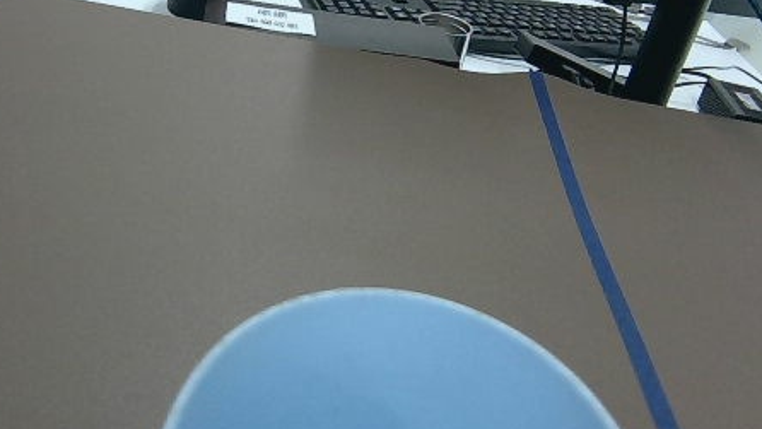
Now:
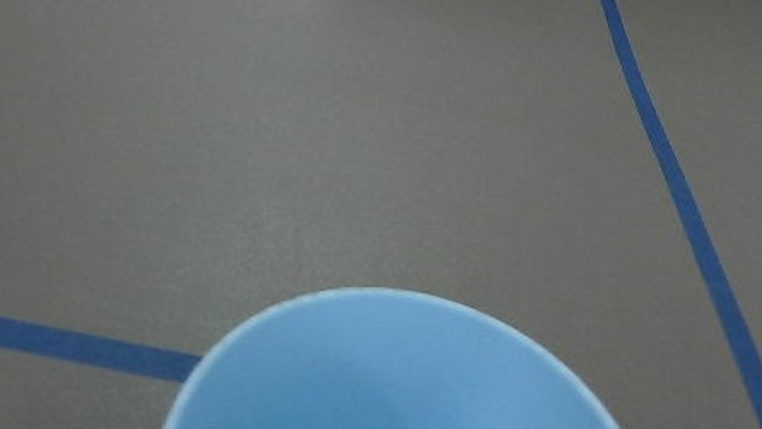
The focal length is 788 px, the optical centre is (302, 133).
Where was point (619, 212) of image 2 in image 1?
[574, 360]
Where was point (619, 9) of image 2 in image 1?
[568, 150]
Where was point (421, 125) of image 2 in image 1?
[385, 277]
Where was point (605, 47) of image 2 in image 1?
[556, 189]
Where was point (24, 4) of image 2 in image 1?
[8, 167]
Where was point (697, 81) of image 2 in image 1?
[643, 220]
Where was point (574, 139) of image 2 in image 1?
[530, 285]
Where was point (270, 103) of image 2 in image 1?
[242, 260]
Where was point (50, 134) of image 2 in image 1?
[33, 301]
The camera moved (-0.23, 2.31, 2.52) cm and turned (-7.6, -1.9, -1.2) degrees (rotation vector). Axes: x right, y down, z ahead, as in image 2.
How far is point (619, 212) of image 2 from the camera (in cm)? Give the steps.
Match in image 1: (574, 360)
Lens distortion: small
With the camera's turn undone = (574, 360) rotated by (7.6, 1.9, 1.2) degrees = (592, 258)
Disparity in y = 258 - 212 = 46 px
Pixels from centre = 258 - 133 = 125 px
Depth = (focal length × move down - pixels from centre × move ahead) / disparity = (788 × 2.31 - 125 × 2.52) / 46 = (1820.28 - 315) / 46 = 1505.28 / 46 = 32.7 cm
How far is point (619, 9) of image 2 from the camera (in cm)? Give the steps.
Match in image 1: (568, 150)
Lens distortion: small
With the camera's turn undone = (568, 150) rotated by (7.6, 1.9, 1.2) degrees = (600, 51)
Disparity in y = 51 - 9 = 42 px
Pixels from centre = 51 - 133 = -82 px
Depth = (focal length × move down - pixels from centre × move ahead) / disparity = (788 × 2.31 - (-82) × 2.52) / 42 = (1820.28 - (-206.64)) / 42 = 2026.92 / 42 = 48.3 cm
